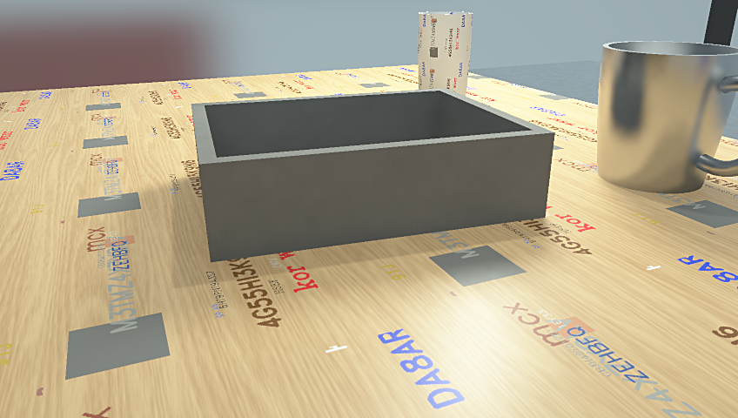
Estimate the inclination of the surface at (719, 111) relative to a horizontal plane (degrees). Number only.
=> 85
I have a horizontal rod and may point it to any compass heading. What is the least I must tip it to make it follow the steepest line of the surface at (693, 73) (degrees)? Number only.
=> 89
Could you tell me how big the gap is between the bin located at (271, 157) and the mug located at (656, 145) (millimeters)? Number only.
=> 70
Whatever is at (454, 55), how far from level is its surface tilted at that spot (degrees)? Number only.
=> 89
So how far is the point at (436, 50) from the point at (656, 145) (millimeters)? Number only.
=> 316
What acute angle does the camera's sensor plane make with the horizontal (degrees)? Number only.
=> 68
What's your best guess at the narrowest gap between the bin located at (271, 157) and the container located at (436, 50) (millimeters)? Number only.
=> 193
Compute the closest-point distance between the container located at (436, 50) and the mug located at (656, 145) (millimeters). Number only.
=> 238
